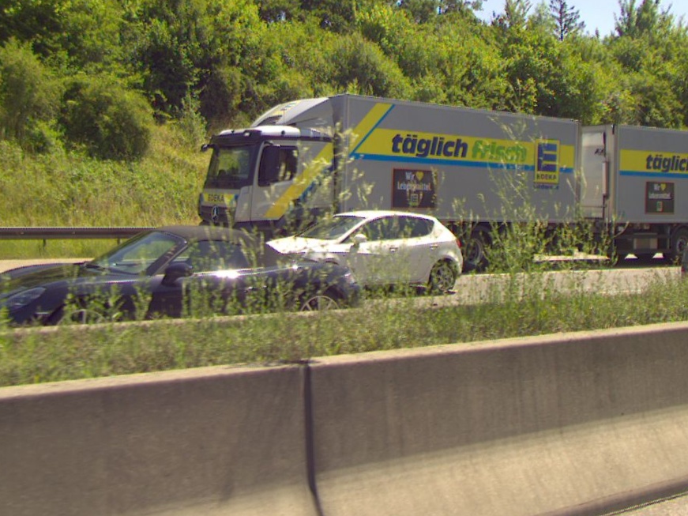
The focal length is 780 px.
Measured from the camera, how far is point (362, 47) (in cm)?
3840

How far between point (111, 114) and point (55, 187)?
14.9ft

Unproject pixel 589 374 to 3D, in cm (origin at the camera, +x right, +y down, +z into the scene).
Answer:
(127, 58, 425)

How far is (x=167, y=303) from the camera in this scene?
13.6 ft

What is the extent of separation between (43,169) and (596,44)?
42404 millimetres

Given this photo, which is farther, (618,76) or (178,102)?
(618,76)

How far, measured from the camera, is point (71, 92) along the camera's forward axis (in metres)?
27.8

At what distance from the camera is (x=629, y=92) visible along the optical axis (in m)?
51.8

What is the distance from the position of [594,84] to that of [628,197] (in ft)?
90.9

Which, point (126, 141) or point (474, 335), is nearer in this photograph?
point (474, 335)

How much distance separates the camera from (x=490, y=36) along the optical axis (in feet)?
165

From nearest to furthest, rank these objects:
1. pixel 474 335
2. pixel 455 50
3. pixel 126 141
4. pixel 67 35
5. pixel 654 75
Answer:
pixel 474 335 < pixel 126 141 < pixel 67 35 < pixel 455 50 < pixel 654 75

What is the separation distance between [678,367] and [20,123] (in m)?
26.2

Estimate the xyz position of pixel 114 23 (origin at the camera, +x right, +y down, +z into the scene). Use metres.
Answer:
(-9.36, -9.16, 30.42)

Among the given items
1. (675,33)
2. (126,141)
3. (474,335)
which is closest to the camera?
(474,335)

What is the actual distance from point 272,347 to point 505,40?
45.8m

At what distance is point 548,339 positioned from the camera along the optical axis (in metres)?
4.11

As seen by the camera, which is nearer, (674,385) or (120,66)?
(674,385)

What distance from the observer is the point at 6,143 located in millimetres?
25010

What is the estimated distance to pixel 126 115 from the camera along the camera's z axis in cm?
2738

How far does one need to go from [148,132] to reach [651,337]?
2562 cm

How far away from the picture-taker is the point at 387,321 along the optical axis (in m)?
3.85

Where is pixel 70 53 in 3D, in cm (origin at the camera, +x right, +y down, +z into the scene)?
(-1070, -767, 2917)
